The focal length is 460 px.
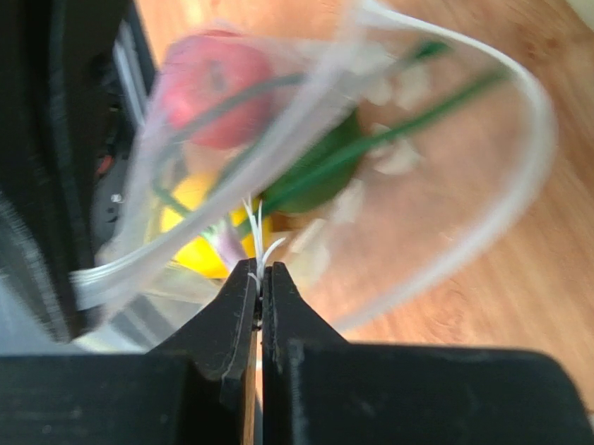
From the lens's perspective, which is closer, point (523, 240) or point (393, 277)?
point (523, 240)

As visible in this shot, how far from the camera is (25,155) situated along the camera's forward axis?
0.096 m

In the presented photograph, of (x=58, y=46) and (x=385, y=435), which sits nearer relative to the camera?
(x=385, y=435)

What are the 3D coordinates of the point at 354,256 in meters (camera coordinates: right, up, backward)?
(0.039, -0.023, -0.322)

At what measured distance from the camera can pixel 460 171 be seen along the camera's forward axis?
289mm

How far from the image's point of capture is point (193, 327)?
88mm

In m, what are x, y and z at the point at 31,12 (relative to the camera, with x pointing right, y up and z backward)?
(-0.051, 0.040, -0.082)

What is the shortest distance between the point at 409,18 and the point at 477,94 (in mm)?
72

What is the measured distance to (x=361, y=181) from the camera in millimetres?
320

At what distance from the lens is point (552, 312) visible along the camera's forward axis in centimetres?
26.0

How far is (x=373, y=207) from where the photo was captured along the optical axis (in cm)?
31.6

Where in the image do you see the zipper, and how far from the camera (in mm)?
(537, 123), 267 mm

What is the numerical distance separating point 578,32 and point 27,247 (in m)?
0.289

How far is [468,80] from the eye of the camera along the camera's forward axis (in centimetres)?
28.9

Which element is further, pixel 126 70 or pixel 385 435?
pixel 126 70

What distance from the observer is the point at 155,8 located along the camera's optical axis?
1.467 feet

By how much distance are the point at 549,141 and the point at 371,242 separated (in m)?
0.119

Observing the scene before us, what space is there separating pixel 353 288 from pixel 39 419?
0.299 m

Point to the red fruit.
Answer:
(222, 70)
